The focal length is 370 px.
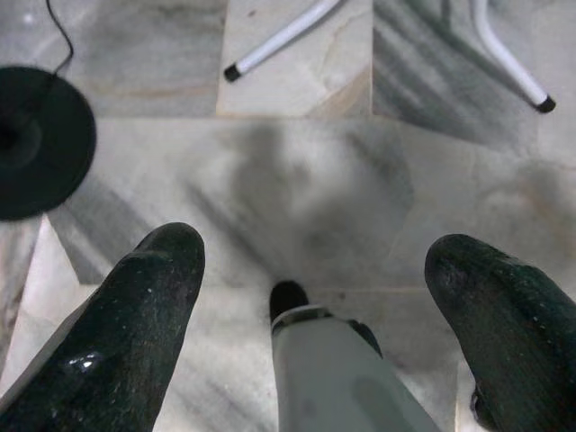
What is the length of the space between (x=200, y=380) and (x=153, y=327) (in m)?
0.616

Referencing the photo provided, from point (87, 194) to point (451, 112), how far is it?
2.241ft

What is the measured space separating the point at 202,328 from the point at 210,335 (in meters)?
0.017

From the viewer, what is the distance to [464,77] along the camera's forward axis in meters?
0.690

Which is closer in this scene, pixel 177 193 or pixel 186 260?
pixel 186 260

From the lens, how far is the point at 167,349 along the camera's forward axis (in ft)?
0.246

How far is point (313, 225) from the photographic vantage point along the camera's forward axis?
0.650m

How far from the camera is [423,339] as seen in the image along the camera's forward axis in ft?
2.048

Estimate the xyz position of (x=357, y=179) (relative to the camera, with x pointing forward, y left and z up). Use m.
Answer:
(0.662, -0.117, 0.064)

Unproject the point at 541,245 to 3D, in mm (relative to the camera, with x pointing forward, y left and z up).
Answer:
(651, -443, -53)

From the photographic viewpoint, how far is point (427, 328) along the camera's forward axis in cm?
62.7

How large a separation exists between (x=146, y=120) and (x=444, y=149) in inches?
21.70

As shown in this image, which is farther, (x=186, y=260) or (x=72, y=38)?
(x=72, y=38)

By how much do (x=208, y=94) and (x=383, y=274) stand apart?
1.494ft

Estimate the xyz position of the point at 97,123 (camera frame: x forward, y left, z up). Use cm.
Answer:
(67.6, 36.1, 17.0)

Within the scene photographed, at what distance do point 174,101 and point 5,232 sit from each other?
0.381m

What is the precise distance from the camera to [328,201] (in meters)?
0.657

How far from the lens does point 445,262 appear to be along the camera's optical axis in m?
0.092

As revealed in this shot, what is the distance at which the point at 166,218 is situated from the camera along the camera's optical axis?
65.2cm

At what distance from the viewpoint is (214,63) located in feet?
2.260

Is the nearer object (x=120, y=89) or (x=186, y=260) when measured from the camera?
(x=186, y=260)
